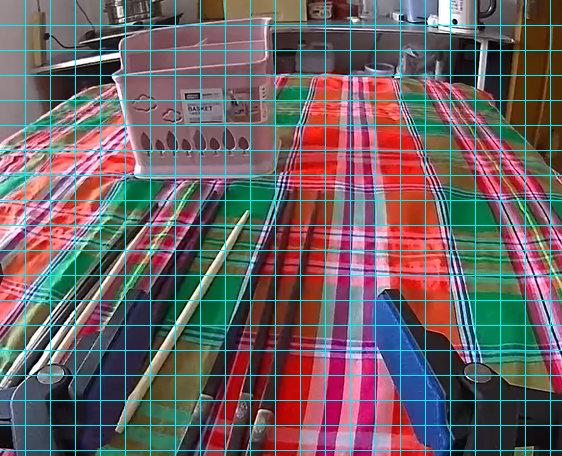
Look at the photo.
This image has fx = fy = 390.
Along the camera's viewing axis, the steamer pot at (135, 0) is 122.7 cm out.
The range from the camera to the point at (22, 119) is 127.2 cm.
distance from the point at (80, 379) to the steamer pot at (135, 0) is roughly 155.7 cm
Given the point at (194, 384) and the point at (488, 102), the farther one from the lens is the point at (488, 102).
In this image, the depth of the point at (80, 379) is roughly 7.1 cm.
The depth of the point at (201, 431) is 16.5 cm.
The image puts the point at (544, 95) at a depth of 112.0 cm.
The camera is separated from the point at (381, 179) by 33.7 cm.
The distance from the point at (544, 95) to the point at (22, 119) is 203.6 cm.
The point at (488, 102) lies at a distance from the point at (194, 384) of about 57.1 cm.
